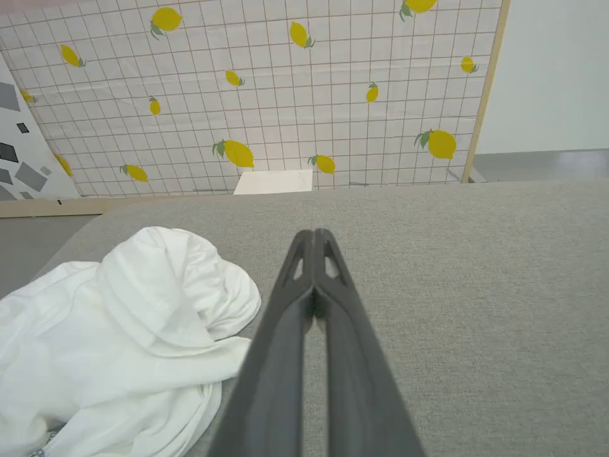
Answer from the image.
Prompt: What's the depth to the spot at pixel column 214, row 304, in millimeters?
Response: about 238 millimeters

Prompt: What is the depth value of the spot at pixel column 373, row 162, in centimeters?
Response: about 92.6 centimeters

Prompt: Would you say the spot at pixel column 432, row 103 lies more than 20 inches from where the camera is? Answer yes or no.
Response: yes

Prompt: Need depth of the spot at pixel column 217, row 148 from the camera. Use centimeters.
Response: about 91.5 centimeters

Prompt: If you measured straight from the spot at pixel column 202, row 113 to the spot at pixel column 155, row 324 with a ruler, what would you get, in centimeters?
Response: about 78.3 centimeters

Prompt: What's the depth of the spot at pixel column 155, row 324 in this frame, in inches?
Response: about 7.7 inches

